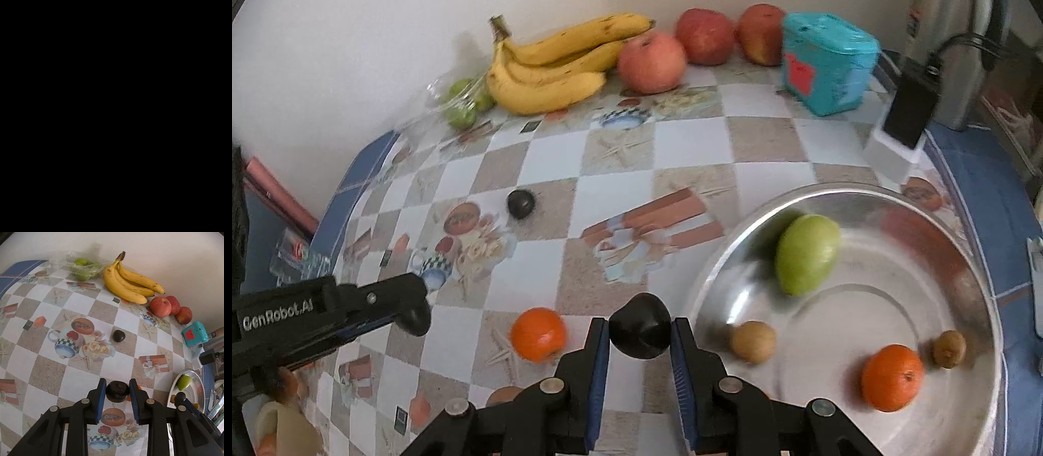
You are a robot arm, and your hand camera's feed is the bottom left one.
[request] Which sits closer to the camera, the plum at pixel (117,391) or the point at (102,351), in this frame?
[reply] The plum at pixel (117,391)
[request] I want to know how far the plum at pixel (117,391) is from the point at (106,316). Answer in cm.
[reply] 19.0 cm
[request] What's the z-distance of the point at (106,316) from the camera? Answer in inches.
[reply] 10.0 in
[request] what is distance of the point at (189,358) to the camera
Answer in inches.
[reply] 12.4 in
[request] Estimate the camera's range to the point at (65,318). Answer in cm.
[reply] 22.0 cm
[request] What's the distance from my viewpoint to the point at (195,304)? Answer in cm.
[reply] 36.0 cm
